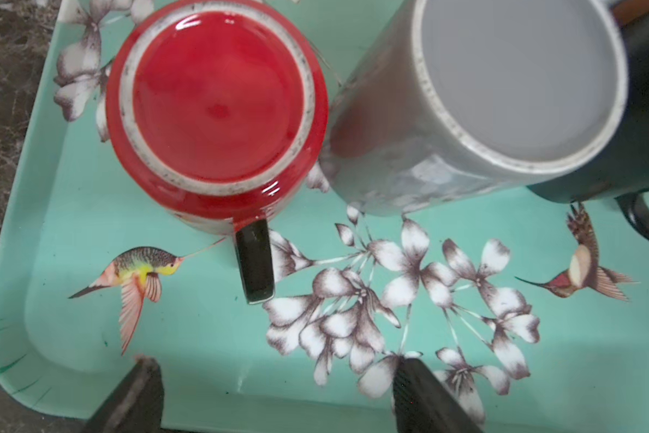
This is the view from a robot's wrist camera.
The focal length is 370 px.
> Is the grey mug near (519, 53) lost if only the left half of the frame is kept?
yes
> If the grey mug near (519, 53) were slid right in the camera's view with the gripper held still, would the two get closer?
no
